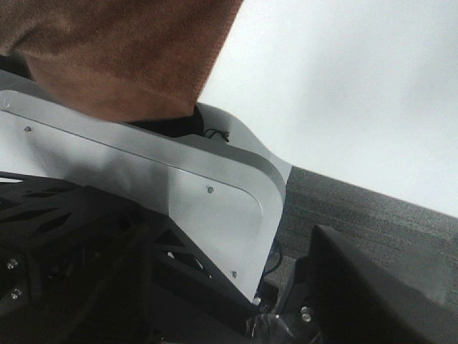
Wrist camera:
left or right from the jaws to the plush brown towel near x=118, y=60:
left
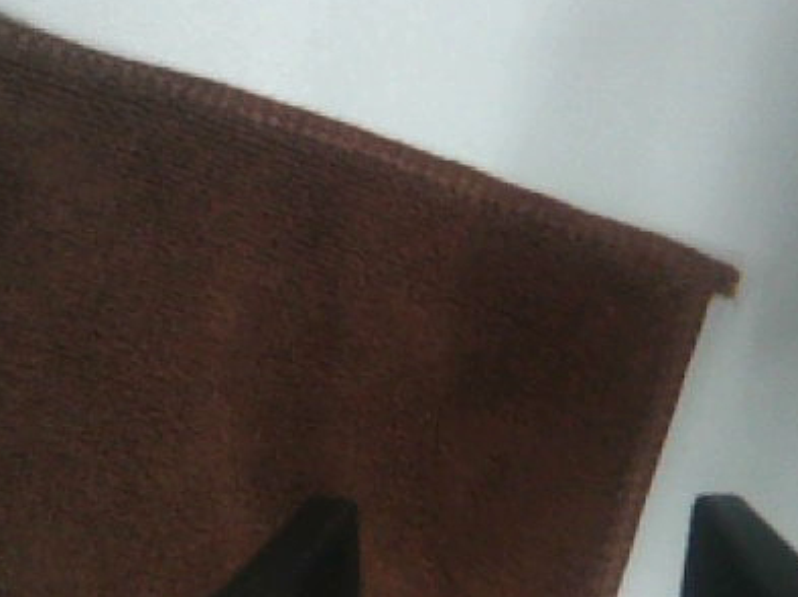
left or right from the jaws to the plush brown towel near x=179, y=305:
left
